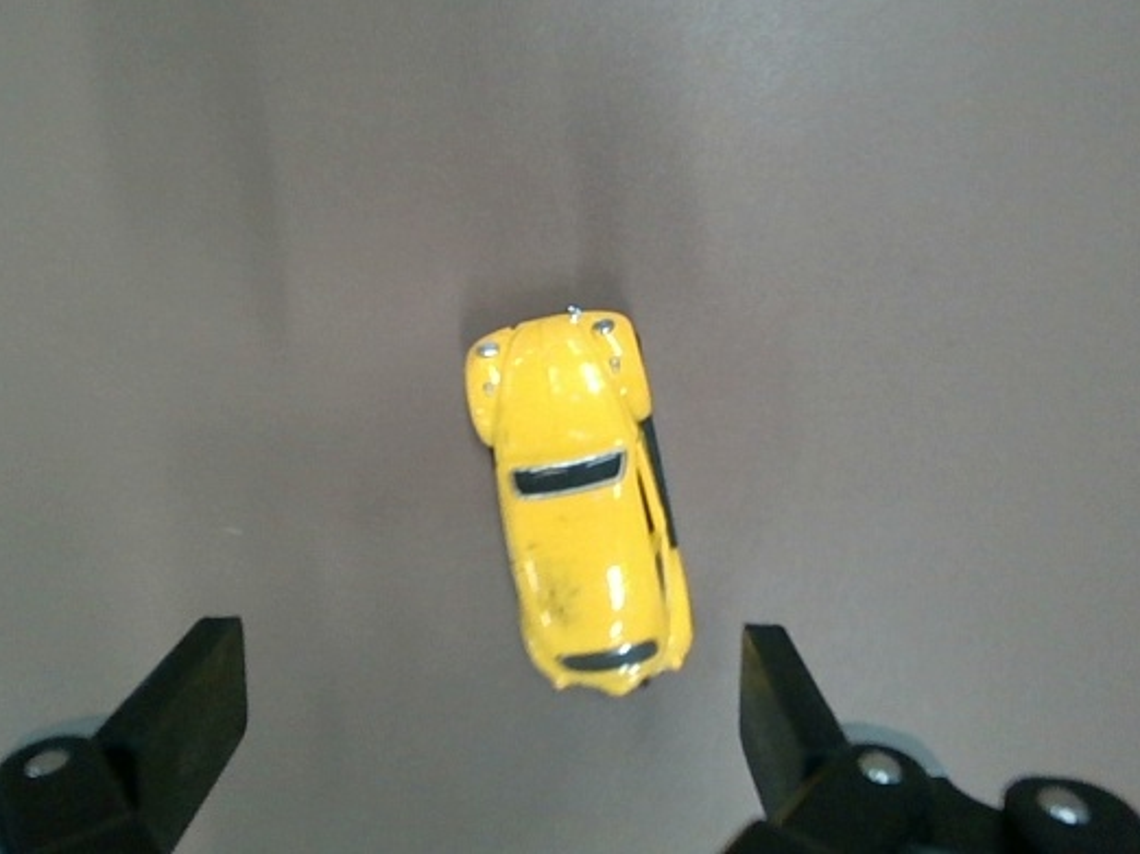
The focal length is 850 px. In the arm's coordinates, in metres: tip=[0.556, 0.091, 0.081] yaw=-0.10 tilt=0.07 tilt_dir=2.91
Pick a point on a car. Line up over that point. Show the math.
Car: pixel (582, 496)
Spot straight below the gripper: (524, 553)
Offset right in the image ≈ 0.015 m
Offset up in the image ≈ 0.015 m
Image right, in the arm's axes = (cos(yaw), sin(yaw)) = (cos(-0.10), sin(-0.10)) = (0.995, -0.100)
Image up, in the arm's axes = (-sin(yaw), cos(yaw)) = (0.100, 0.995)
Move = offset right × image right + offset up × image up = 0.015 × (0.995, -0.100) + 0.015 × (0.100, 0.995) = (0.016, 0.013) m
Target = tip + move = (0.556, 0.091) + (0.016, 0.013) = (0.572, 0.104) m
Length of the move = √(0.016² + 0.013²) = 0.021 m
Lined up already (within 0.02 m)? 0.021 ≥ 0.02, so no
